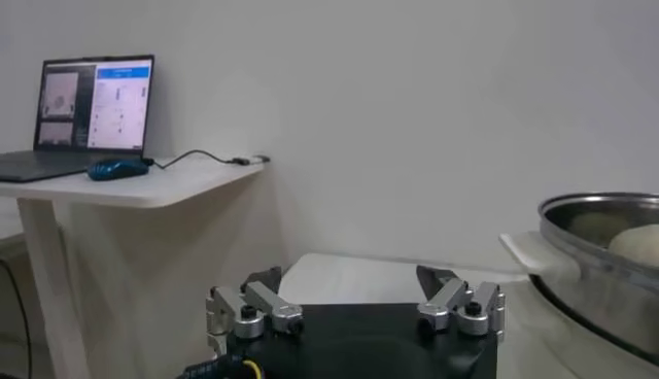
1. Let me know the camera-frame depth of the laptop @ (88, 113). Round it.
33 inches
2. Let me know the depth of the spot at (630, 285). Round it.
10 inches
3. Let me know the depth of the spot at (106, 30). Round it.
33 inches
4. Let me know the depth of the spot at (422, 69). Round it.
26 inches
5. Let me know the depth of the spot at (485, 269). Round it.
27 inches
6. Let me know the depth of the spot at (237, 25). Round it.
29 inches
